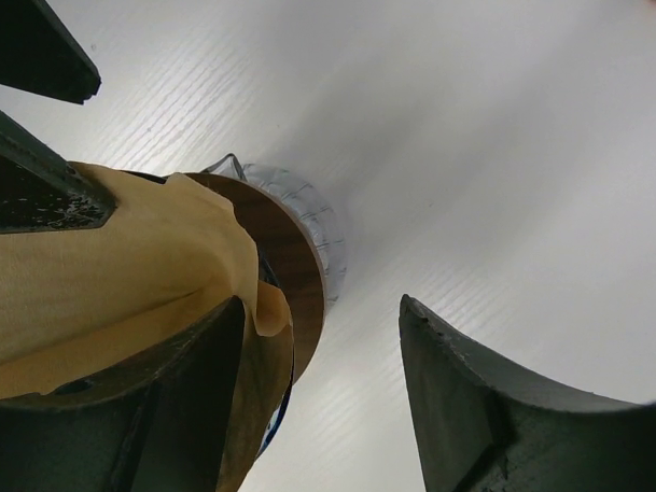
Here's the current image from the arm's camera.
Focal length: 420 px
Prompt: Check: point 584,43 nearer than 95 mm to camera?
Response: nope

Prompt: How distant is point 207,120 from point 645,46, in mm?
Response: approximately 257 mm

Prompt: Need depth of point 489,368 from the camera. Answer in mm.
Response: approximately 85 mm

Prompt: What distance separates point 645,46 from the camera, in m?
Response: approximately 0.232 m

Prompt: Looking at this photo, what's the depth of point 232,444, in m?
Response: approximately 0.121 m

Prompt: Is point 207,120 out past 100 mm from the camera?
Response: yep

